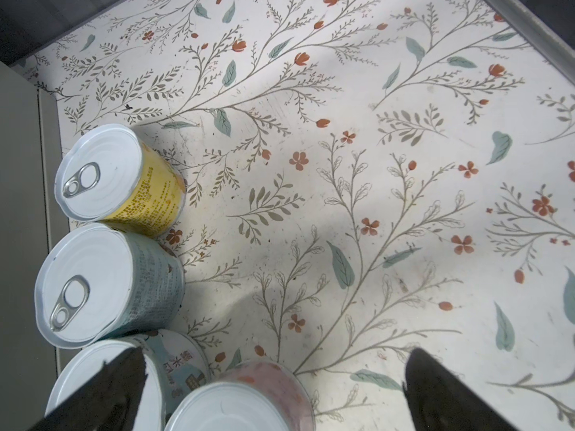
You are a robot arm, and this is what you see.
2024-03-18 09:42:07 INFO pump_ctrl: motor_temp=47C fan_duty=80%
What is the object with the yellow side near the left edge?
It is a small can with a pull-tab lid.
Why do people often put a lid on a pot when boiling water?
A lid keeps the heat in, so the water boils faster.
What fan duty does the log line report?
The log line reports a fan duty of 80%.
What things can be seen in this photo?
Several cans on a flower-patterned surface, with two dark gripper fingers at the bottom edge.
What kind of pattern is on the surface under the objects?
Flowers and leafy branches
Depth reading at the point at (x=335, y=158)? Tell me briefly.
Maybe 0.230 metres.
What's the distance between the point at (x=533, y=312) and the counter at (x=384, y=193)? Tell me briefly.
Close to 0.114 metres.
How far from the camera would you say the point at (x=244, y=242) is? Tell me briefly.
0.224 metres from the camera.
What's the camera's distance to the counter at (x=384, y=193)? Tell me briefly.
Roughly 0.214 metres.
